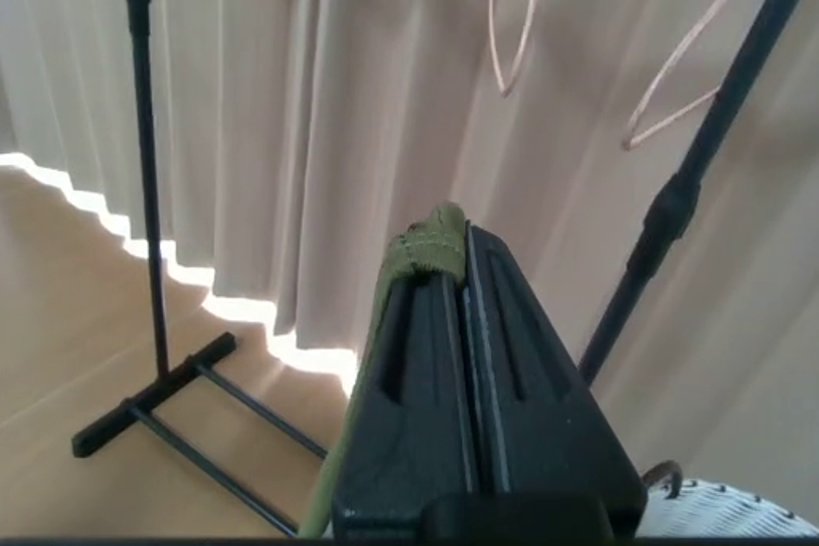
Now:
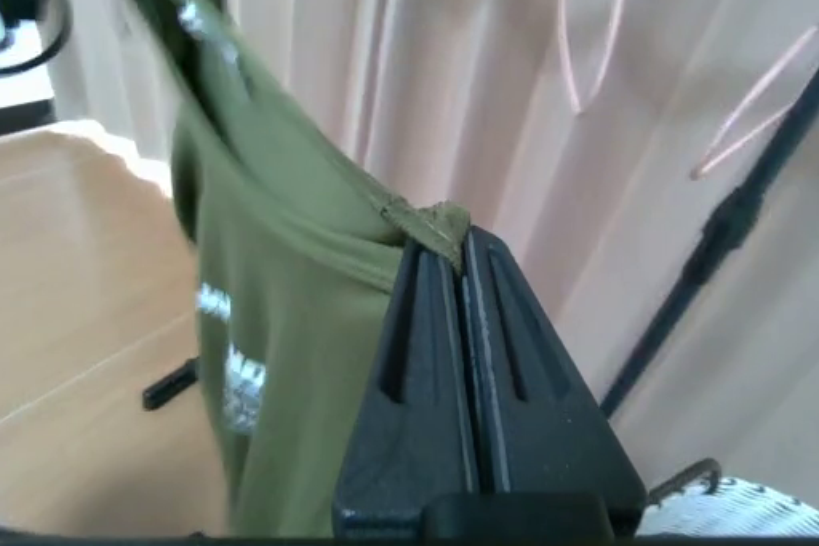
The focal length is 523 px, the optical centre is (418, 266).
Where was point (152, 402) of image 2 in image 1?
[84, 449]
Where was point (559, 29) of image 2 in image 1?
[493, 33]
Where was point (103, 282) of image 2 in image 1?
[33, 321]
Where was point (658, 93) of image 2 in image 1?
[594, 93]
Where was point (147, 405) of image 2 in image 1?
[78, 452]
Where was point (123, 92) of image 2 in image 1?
[52, 118]
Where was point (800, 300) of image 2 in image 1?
[748, 293]
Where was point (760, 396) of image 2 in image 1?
[718, 393]
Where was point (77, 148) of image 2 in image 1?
[6, 180]
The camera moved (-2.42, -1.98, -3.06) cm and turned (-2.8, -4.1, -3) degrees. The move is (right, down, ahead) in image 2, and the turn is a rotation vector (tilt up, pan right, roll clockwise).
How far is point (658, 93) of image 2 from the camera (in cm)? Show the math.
Same point in image 1: (594, 93)
Lens distortion: small
Corrected for the turn = (594, 93) rotated by (2.8, 4.1, 3) degrees = (650, 70)
Parallax in y = 70 - 93 = -23 px
Pixels from centre = 70 - 266 = -196 px
Depth = (focal length · move down - pixels from centre · move ahead) / parallax = (523 · (-1.98) - (-196) · (-3.06)) / (-23) = (-1035.54 - 599.76) / (-23) = -1635.3 / (-23) = 71.1 cm
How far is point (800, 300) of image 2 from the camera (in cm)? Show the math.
Same point in image 1: (748, 293)
Lens distortion: small
Corrected for the turn = (748, 293) rotated by (2.8, 4.1, 3) degrees = (801, 287)
Parallax in y = 287 - 300 = -13 px
Pixels from centre = 287 - 266 = 21 px
Depth = (focal length · move down - pixels from centre · move ahead) / parallax = (523 · (-1.98) - 21 · (-3.06)) / (-13) = (-1035.54 - (-64.26)) / (-13) = -971.28 / (-13) = 74.7 cm
